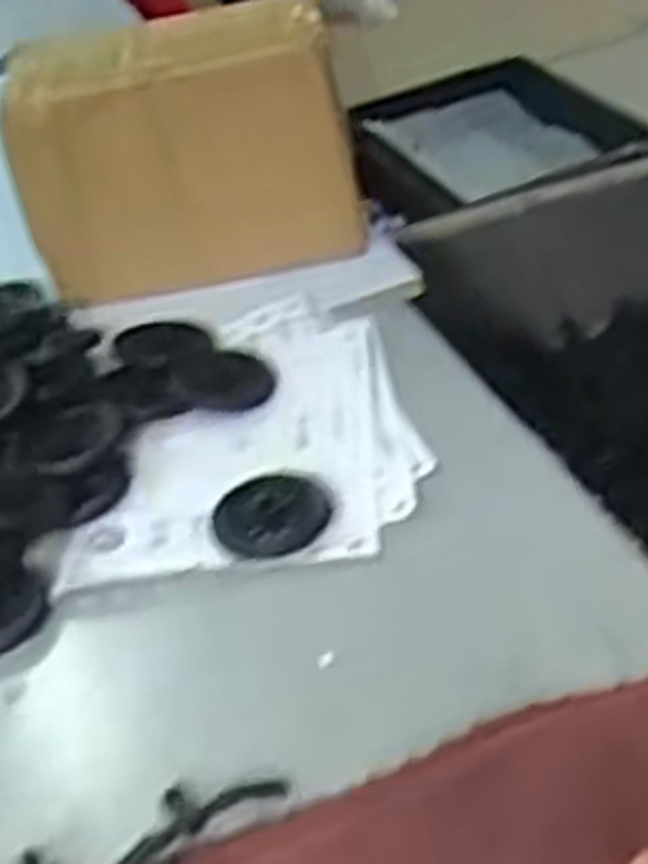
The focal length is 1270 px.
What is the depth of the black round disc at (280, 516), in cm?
41.2
